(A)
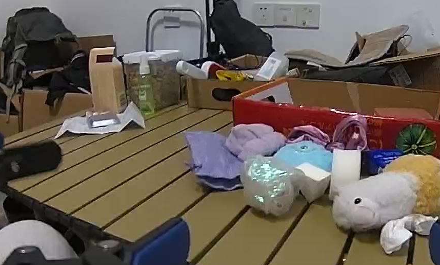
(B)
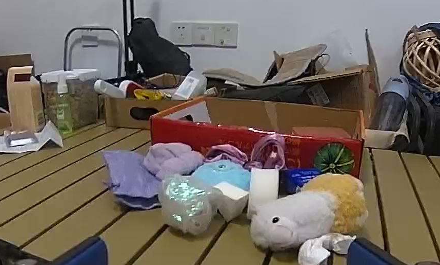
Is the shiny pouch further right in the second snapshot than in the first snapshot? no
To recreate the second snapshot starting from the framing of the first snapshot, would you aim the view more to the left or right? right
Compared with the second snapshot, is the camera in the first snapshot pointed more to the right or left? left
